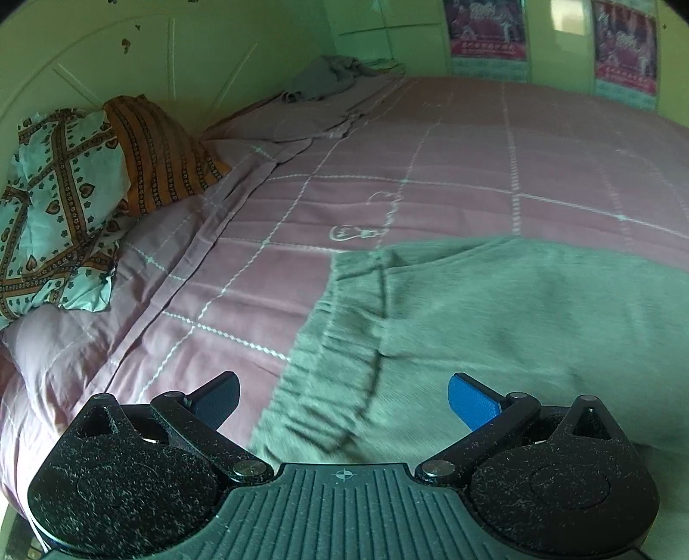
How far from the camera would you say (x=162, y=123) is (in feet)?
1.524

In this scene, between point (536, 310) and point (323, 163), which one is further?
point (323, 163)

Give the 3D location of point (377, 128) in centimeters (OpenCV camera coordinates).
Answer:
(6.9, -33.6, 58.5)

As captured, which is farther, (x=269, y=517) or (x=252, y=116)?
(x=252, y=116)

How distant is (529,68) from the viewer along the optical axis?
1.061 m

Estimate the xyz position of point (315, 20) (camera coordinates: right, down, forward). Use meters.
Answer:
(-0.130, -1.319, 1.119)

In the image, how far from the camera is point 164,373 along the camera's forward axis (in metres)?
0.284

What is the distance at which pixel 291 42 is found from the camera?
3.254 feet

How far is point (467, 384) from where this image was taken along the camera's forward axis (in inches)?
4.74

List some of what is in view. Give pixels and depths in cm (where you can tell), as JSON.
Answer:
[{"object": "grey crumpled garment", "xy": [327, 78], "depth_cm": 83.2}, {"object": "cream headboard", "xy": [129, 56]}]

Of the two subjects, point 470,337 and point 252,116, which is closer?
point 470,337

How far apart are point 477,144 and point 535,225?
23.2 centimetres

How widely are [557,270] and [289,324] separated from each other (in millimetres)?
263

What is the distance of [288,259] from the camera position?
36.6 centimetres

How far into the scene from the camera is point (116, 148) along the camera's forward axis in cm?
38.5

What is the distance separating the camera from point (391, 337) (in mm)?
239

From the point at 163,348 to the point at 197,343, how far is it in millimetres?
47

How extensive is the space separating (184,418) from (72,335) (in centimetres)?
38.5
